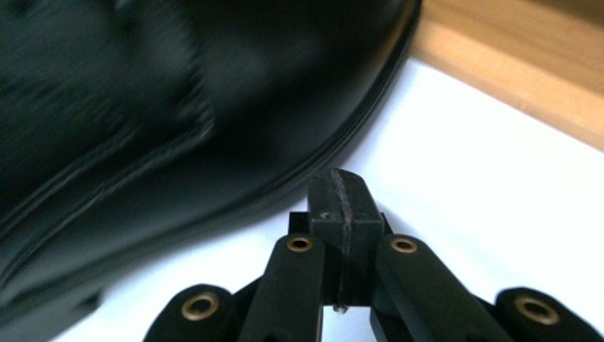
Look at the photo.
Find the depth of the spot at pixel (519, 171).
[a] 25 mm [b] 131 mm [c] 43 mm [d] 75 mm
b

From where this photo was taken, how far away is the spot at pixel (479, 107)?
[a] 250 mm [b] 147 mm
b

The spot at pixel (504, 211) and the spot at pixel (581, 37): which one is nearer to the camera?
[a] the spot at pixel (504, 211) [b] the spot at pixel (581, 37)
a

Compute the depth of the spot at pixel (429, 17) in camera coordinates.
[a] 293 mm [b] 495 mm [c] 173 mm
c

As seen in the photo, which lies farther from the camera: the spot at pixel (410, 141) or the spot at pixel (507, 235)?
[a] the spot at pixel (410, 141) [b] the spot at pixel (507, 235)
a

What is the Euclidean distance between the spot at pixel (581, 37) and the spot at pixel (479, 107)?
[a] 49 mm [b] 154 mm [c] 72 mm [d] 105 mm
c

I'm wondering how far the spot at pixel (410, 141) is from the spot at pixel (429, 17).
[a] 158 mm [b] 81 mm [c] 603 mm [d] 308 mm
b

